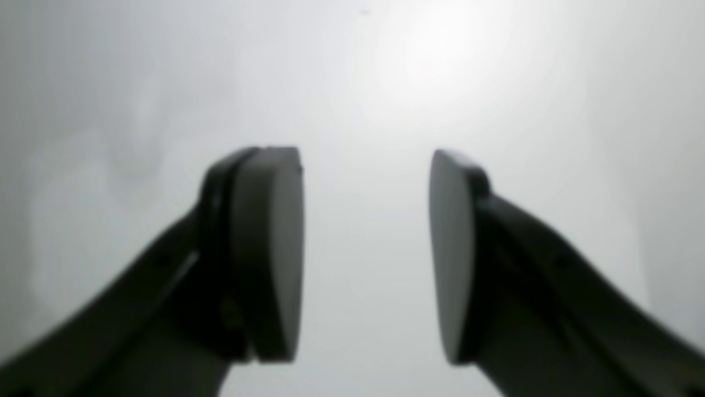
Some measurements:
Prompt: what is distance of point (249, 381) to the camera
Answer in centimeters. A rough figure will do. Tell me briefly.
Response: From the lens, point (249, 381) is about 22 cm away.

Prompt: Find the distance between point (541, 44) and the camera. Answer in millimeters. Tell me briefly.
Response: Along the camera's viewing axis, point (541, 44) is 322 mm out.

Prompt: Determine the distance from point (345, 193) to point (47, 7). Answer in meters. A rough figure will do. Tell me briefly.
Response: Point (345, 193) and point (47, 7) are 0.15 m apart.

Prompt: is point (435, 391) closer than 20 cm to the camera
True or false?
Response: false

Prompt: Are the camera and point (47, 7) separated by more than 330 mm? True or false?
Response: false

